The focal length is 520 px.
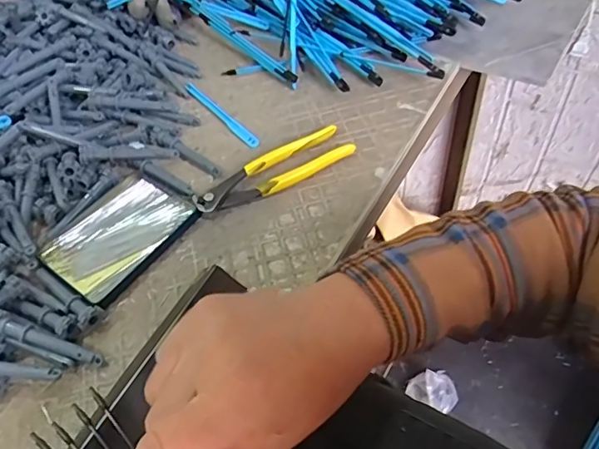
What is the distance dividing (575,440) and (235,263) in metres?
0.926

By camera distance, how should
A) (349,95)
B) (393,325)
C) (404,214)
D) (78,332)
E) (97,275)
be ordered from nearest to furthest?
1. (393,325)
2. (78,332)
3. (97,275)
4. (349,95)
5. (404,214)

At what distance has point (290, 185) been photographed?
1.661 ft

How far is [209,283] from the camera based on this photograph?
0.428 m

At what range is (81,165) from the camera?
1.690 ft

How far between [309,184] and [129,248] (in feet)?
0.598

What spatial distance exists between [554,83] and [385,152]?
1.222 feet

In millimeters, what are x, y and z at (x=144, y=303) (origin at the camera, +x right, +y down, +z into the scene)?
(-134, 68, 446)

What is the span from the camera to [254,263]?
45.9 cm

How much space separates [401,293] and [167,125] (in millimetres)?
406

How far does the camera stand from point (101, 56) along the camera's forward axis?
640mm

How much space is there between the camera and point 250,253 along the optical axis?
1.523 feet

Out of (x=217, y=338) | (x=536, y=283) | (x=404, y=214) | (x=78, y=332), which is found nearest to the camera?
(x=217, y=338)

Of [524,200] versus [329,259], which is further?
[329,259]

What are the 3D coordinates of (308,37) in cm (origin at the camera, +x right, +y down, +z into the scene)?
(1.1, -22.5, 62.2)

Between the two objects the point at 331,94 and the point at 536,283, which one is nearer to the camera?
the point at 536,283

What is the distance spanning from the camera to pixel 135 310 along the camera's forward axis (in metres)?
0.442

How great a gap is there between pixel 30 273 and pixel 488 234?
39.4cm

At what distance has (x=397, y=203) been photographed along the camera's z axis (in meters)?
0.986

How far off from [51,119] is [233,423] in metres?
0.472

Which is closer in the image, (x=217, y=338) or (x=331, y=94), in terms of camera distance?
(x=217, y=338)

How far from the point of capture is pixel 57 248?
19.23 inches

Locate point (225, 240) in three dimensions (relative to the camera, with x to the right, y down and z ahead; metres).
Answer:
(-0.068, 0.015, 0.477)
